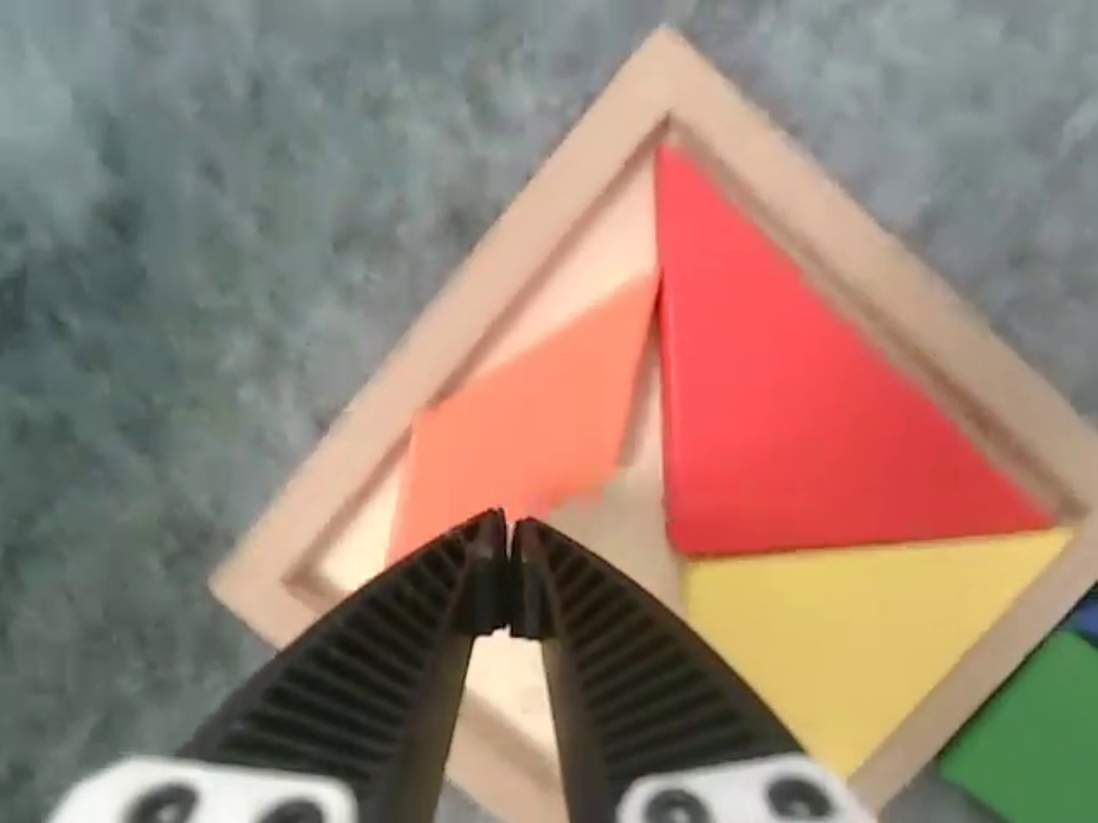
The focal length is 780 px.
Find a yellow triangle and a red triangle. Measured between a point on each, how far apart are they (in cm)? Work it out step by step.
Yellow triangle: pixel (851, 635), depth: about 13.9 cm
Red triangle: pixel (783, 403), depth: about 13.5 cm
Gap across the image: about 4.3 cm
Depth gap = 13.9 - 13.5 = 0.4 cm
Total distance = sqrt(gap across the image^2 + depth gap^2) = sqrt(4.3^2 + 0.4^2) = 4.3 cm
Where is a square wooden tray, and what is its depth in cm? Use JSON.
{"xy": [505, 252], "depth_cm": 13.2}
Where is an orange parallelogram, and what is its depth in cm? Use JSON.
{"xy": [524, 429], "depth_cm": 13.9}
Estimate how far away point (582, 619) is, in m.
0.102
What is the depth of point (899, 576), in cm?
13.8
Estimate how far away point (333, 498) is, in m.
0.138
